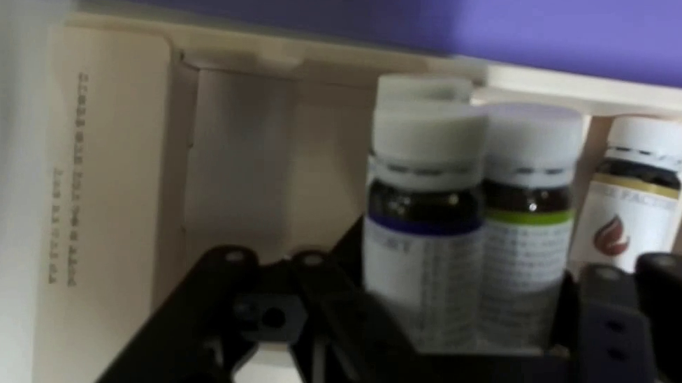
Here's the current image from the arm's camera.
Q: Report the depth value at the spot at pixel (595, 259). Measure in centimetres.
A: About 16.5 cm.
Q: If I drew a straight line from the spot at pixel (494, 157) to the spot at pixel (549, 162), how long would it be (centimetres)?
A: ~1.2 cm
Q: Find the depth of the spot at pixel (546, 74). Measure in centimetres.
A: Its depth is about 15.3 cm.
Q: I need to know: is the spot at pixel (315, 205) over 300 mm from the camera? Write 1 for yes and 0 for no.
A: 0
